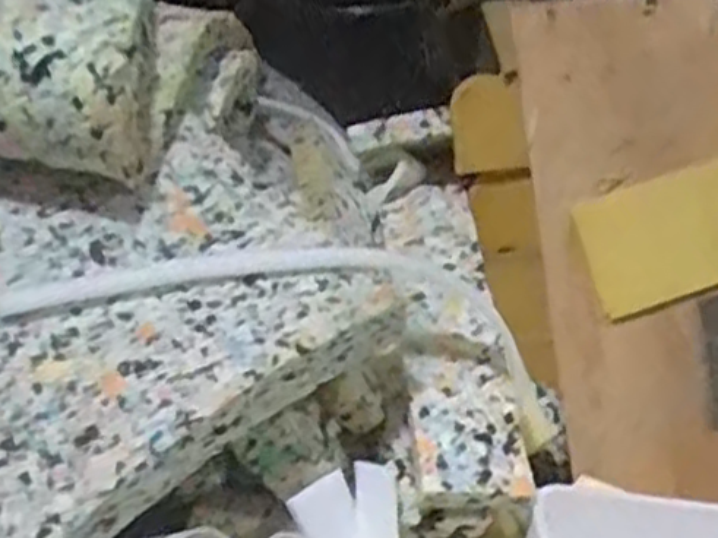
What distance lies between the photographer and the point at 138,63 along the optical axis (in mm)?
969

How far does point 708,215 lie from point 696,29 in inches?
9.21

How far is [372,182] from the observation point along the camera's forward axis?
1365 millimetres

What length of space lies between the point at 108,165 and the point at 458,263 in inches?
16.72

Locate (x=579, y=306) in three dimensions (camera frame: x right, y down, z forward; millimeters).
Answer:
(262, 44, 1162)

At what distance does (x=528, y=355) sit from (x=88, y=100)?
0.70 metres

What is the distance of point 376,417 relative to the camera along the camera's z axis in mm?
1045

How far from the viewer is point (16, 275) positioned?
90.6 centimetres

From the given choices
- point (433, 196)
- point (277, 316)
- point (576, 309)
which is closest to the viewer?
point (277, 316)

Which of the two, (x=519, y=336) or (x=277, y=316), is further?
(x=519, y=336)

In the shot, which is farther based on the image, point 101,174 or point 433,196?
point 433,196

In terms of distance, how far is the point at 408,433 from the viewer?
1000mm

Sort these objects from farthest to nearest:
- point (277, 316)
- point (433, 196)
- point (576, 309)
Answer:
point (433, 196) → point (576, 309) → point (277, 316)

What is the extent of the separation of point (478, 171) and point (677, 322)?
11.93 inches

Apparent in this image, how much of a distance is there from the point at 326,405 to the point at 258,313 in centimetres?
14.2

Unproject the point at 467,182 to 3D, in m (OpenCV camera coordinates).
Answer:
(0.137, -0.110, 1.246)

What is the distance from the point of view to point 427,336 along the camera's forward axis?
1053mm

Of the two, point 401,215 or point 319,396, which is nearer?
point 319,396

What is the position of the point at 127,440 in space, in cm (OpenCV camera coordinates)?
(-18.4, 13.7, 79.5)

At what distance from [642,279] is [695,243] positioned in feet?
0.28

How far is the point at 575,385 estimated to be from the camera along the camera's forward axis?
1123mm

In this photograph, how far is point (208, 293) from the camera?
0.91m

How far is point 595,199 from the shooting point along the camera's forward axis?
1.17 metres
